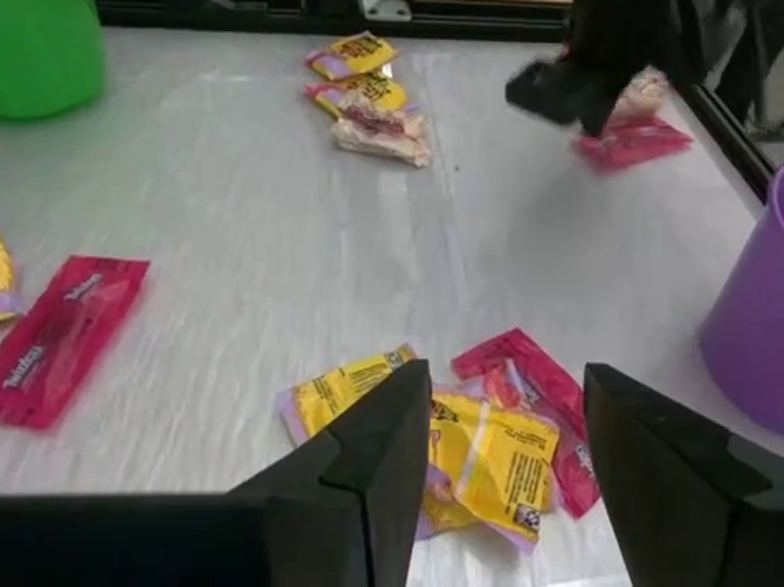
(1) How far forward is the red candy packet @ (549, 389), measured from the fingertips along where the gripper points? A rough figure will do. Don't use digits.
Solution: One hundred seventy-seven millimetres.
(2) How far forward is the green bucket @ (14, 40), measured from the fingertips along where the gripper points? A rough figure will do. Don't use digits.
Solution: Three hundred two millimetres.
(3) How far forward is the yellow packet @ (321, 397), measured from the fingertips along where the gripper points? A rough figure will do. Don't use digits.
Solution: One hundred fifty-four millimetres.
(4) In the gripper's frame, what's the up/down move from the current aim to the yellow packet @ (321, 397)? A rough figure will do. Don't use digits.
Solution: Ninety-seven millimetres down.
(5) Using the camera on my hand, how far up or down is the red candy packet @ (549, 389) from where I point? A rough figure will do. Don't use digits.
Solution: One hundred five millimetres down.
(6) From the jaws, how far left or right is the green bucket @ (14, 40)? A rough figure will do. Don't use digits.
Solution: Three hundred thirteen millimetres left.
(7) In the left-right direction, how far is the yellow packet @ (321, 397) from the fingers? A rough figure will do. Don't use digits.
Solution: Eighty-five millimetres left.
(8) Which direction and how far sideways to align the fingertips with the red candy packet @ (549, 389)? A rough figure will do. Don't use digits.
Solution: Forty-one millimetres right.
